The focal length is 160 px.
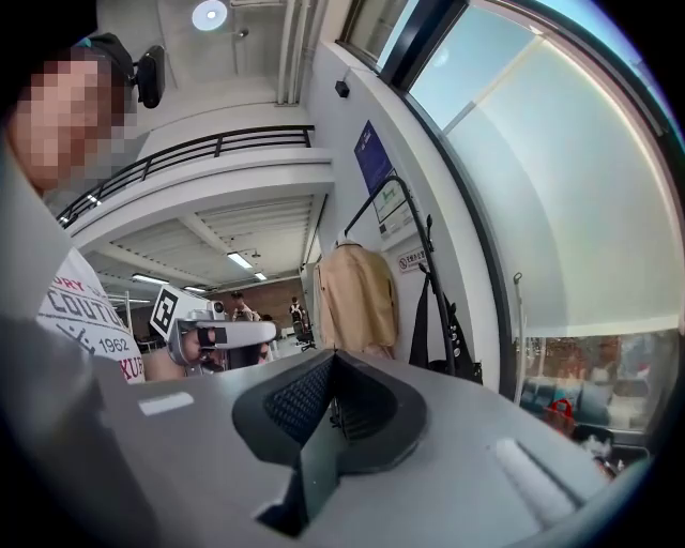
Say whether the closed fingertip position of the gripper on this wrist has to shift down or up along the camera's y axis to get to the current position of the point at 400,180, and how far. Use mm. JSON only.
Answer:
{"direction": "up", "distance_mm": 402}

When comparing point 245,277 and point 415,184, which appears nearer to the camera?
point 415,184

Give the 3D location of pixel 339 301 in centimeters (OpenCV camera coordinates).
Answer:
(-0.2, 19.3, 101.6)

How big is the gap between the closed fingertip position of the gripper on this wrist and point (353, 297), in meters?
0.966

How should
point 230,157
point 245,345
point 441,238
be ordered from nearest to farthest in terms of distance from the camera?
point 245,345
point 441,238
point 230,157

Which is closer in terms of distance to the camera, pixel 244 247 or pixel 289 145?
pixel 289 145

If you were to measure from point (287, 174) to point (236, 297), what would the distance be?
2.118 metres

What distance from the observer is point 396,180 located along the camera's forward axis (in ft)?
1.877

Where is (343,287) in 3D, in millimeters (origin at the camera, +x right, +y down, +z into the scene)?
(19, 107, 1052)

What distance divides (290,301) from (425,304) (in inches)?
210.44

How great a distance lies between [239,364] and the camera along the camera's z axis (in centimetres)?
19.3

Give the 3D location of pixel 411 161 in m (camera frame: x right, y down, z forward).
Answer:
(0.354, -0.545, 0.673)

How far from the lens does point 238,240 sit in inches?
118.30

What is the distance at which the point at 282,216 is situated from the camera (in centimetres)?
267.7

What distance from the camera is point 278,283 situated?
5.434 metres

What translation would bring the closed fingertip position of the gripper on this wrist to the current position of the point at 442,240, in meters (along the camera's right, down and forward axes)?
(0.454, -0.187, 0.525)

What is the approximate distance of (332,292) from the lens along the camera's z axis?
1.021 m

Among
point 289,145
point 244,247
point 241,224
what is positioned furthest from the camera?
point 244,247

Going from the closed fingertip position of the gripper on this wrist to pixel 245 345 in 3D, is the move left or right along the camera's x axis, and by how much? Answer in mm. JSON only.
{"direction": "left", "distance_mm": 106}

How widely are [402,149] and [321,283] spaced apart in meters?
0.902

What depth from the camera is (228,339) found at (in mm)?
162

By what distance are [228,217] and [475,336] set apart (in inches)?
121.11

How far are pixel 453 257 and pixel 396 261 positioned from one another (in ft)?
1.443

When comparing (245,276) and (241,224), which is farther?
(245,276)

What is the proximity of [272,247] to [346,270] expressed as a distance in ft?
10.875

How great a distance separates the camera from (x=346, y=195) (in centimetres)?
150.7

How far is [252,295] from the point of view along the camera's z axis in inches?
203.26
